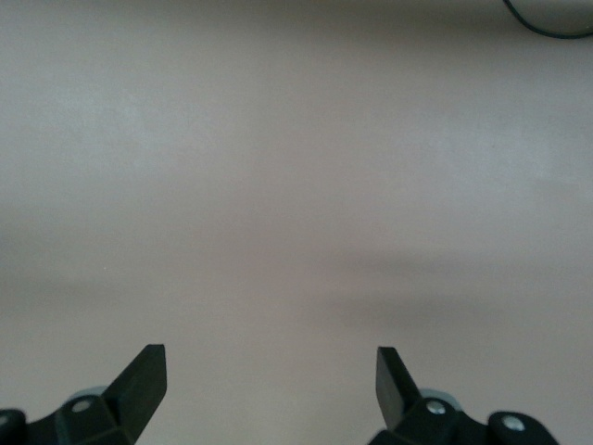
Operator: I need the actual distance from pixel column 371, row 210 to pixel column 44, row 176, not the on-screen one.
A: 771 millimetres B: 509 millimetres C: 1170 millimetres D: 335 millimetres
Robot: B
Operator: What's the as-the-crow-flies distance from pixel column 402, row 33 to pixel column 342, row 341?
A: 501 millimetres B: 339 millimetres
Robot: A
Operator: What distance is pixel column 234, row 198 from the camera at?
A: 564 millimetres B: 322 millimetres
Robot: A
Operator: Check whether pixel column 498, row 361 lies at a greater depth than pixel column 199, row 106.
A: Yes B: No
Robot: A
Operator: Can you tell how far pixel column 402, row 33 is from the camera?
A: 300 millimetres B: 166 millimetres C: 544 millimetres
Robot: C
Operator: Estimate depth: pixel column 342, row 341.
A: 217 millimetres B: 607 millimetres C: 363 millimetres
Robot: B
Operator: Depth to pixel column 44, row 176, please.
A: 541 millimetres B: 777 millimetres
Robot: A
